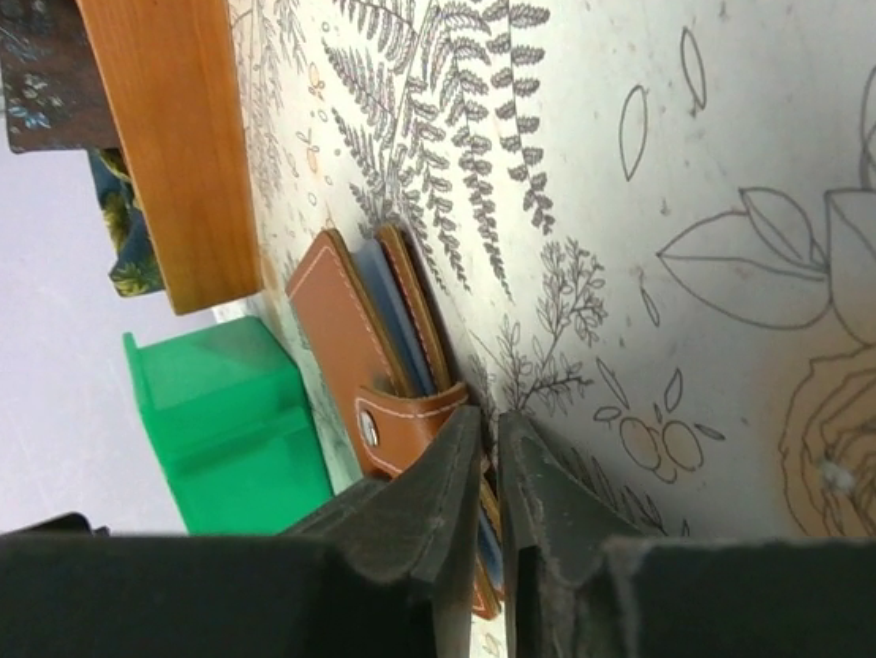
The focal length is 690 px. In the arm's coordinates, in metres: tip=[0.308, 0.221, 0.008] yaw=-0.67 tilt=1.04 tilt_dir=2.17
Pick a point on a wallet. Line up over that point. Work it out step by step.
Wallet: at (396, 416)
Where the gripper would land: (491, 424)
Offset right in the picture ≈ -0.020 m
Offset up in the picture ≈ -0.007 m
Picture right, in the arm's axes = (cos(yaw), sin(yaw)) = (cos(-0.67), sin(-0.67)) = (0.784, -0.621)
Picture up, in the arm's axes = (-sin(yaw), cos(yaw)) = (0.621, 0.784)
Move = offset right * picture right + offset up * picture up = -0.020 * (0.784, -0.621) + (-0.007) * (0.621, 0.784) = (-0.020, 0.007) m
New position = tip + move = (0.308, 0.221) + (-0.020, 0.007) = (0.288, 0.228) m
Distance to move = sqrt((-0.020)^2 + 0.007^2) = 0.021 m
Lined up already (within 0.02 m)? 0.021 >= 0.02, so no
